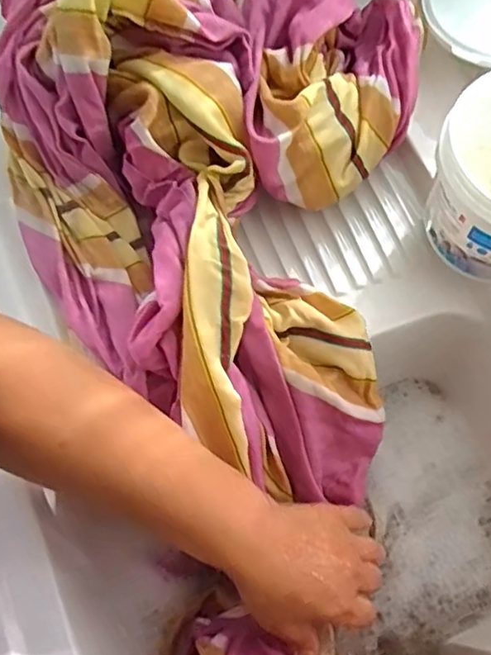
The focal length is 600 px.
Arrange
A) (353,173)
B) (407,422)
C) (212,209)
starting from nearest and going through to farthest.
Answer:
(212,209)
(353,173)
(407,422)

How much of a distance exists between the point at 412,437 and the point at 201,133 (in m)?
0.310

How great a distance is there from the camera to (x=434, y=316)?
0.485 m

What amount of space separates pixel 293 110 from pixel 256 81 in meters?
0.033

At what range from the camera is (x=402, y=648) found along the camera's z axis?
483 millimetres

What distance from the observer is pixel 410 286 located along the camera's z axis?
0.491 meters

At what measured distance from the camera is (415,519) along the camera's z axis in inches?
20.07

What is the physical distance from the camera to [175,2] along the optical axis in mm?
403

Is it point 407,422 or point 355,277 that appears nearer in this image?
point 355,277

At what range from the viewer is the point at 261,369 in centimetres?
41.4

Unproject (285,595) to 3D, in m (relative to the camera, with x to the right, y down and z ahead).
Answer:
(0.025, 0.169, 0.360)

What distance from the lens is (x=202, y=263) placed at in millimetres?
396

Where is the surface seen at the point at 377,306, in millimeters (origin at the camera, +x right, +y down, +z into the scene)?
(106, -15, 486)

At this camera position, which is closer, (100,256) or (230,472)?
(230,472)

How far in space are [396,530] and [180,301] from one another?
284 millimetres

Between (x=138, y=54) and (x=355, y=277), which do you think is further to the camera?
(x=355, y=277)

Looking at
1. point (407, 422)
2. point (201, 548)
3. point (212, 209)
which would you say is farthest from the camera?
point (407, 422)

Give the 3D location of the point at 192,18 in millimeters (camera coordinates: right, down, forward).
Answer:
(-33, -195, 413)

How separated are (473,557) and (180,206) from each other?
0.372 metres

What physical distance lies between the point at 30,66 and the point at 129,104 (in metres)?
0.066

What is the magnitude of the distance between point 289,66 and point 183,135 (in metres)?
0.086

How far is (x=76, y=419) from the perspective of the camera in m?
0.316

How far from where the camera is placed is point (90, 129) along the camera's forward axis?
1.388ft
